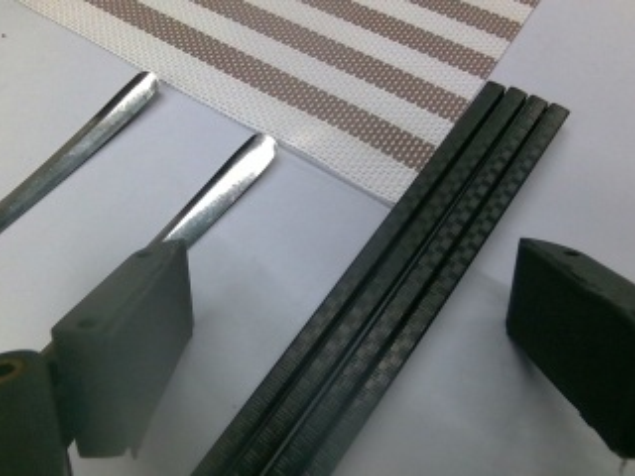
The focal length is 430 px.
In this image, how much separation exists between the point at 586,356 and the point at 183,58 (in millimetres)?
143

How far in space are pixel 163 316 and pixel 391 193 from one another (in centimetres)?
7.0

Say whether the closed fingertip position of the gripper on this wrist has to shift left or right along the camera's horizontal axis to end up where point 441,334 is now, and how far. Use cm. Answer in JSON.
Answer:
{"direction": "right", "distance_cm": 2.2}

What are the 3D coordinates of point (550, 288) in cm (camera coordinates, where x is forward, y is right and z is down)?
(7.7, 4.1, 0.9)

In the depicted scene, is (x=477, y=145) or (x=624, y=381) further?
(x=477, y=145)

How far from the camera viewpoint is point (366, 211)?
11.7 cm

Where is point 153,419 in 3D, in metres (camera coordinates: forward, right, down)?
(0.093, -0.035, 0.039)

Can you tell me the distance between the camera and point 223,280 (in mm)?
108

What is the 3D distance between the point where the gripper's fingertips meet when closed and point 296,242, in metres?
0.01

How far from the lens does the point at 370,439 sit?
91mm

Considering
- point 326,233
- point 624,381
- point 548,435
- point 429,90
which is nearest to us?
point 624,381

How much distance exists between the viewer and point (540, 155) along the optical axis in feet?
0.39

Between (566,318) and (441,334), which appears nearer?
(566,318)

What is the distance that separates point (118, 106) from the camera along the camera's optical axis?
0.439 ft

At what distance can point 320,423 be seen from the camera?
8.9cm

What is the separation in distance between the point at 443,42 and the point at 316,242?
0.295 feet

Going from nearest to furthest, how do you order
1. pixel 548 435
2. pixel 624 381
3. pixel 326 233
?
pixel 624 381 < pixel 548 435 < pixel 326 233

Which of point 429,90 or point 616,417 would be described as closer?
point 616,417

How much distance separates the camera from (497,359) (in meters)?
0.10

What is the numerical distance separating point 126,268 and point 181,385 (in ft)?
0.12

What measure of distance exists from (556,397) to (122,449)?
0.09 meters

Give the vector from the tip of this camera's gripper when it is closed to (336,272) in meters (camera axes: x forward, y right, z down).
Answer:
(-0.004, -0.002, 0.002)

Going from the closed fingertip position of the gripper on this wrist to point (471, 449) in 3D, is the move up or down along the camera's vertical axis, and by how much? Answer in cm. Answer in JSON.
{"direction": "down", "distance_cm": 3.8}

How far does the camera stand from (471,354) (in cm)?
9.9

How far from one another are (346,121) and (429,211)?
0.04 m

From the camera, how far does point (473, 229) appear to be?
4.31 inches

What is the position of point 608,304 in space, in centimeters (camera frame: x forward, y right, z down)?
(6.5, 4.3, 1.0)
